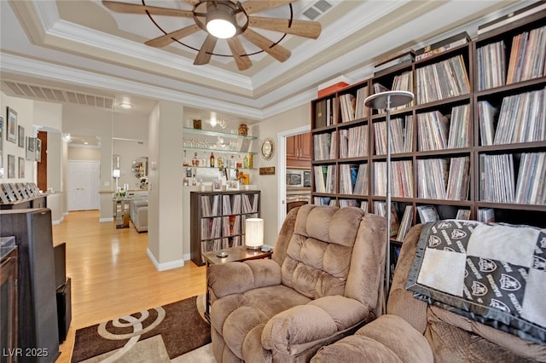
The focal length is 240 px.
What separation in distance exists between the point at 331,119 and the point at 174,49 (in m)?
1.88

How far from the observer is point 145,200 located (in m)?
6.47

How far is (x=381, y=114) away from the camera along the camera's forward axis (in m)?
2.09

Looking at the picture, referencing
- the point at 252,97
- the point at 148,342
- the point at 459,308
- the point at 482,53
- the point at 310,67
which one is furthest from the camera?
the point at 252,97

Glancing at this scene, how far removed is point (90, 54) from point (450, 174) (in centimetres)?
338

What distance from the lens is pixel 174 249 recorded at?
352cm

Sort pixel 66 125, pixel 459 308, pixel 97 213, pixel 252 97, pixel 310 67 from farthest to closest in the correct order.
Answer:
pixel 97 213
pixel 66 125
pixel 252 97
pixel 310 67
pixel 459 308

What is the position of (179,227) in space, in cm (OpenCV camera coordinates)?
(-137, 68, 356)

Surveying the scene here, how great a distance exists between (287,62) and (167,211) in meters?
2.55

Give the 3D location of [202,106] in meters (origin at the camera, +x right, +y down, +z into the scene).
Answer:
(-1.08, -1.15, 3.72)

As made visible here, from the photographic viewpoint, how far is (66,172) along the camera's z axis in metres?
8.74

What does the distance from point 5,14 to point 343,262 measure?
3044mm

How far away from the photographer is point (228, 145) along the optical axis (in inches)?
174

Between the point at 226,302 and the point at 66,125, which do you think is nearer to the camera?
the point at 226,302

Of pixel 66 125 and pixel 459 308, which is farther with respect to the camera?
pixel 66 125

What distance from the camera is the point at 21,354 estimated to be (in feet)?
4.46

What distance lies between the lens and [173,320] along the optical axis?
7.22ft

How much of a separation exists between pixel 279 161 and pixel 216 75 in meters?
1.57

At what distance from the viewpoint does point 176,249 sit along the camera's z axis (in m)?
3.53

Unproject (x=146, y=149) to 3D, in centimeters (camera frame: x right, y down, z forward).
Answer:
(-450, -114, 862)

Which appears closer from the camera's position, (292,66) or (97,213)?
(292,66)

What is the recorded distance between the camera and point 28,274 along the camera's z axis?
54.6 inches

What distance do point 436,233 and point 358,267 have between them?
48 centimetres
